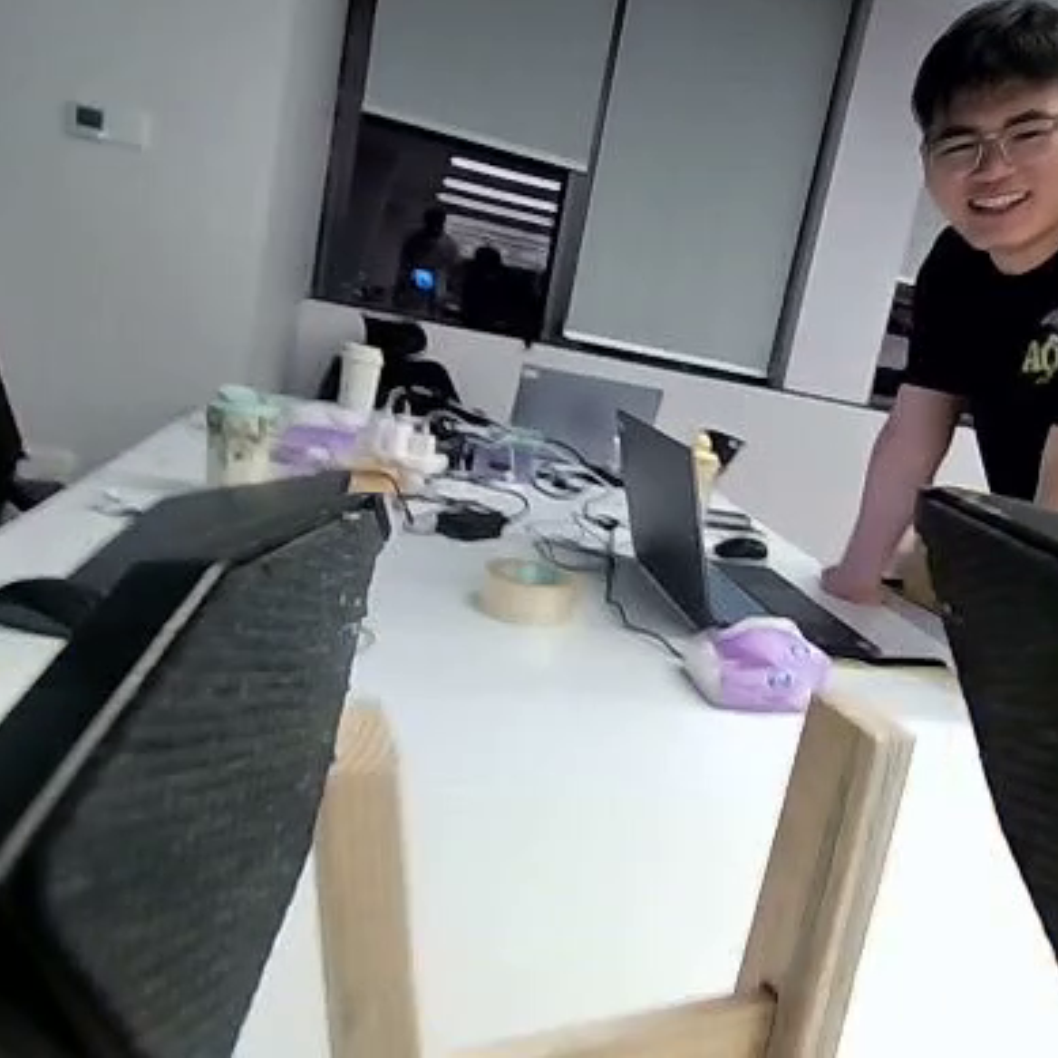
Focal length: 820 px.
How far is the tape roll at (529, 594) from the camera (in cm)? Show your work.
Physical size ≈ 10.4 cm
Edges: (480, 591), (575, 591)
Size in pixels = 575 - 480 = 95 px
Depth = focal length * physical size / size in pixels = 820 * 10.4 / 95 = 89.8 cm
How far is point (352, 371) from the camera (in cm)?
167.7
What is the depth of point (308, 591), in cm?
7.9
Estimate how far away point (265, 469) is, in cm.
108.9
